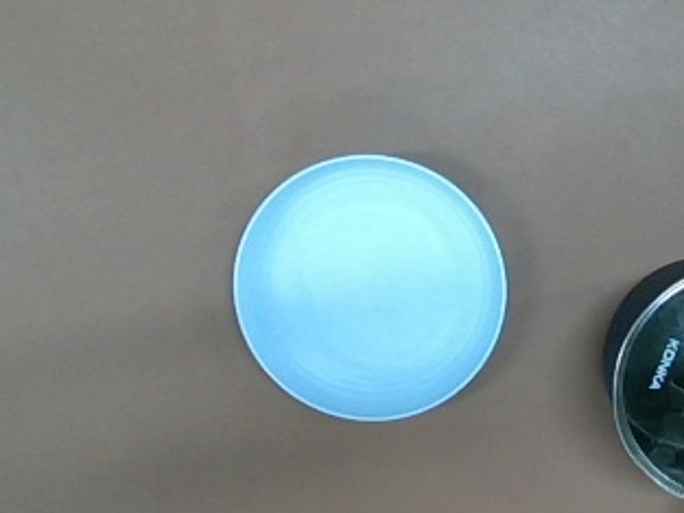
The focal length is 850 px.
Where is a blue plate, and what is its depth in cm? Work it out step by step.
Location: (368, 265)
Edges: (234, 288), (505, 288)
Size in pixels = 505 - 234 = 271 px
Actual size ≈ 20.0 cm
Depth = focal length * actual size / size in pixels = 850 * 20.0 / 271 = 62.7 cm
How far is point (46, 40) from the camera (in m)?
0.614
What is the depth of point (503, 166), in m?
0.626
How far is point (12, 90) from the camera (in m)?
0.621
